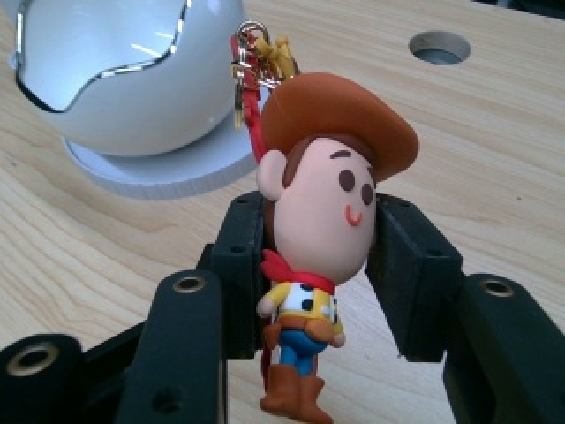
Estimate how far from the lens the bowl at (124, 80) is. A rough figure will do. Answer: 17 centimetres
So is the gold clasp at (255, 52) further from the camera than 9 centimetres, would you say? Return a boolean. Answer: True
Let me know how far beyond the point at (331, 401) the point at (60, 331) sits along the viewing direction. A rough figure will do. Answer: 3 centimetres
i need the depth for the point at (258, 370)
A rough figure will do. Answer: 18 centimetres
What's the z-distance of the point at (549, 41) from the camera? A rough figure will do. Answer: 31 centimetres
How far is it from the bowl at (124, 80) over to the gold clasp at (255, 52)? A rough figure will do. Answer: 8 centimetres
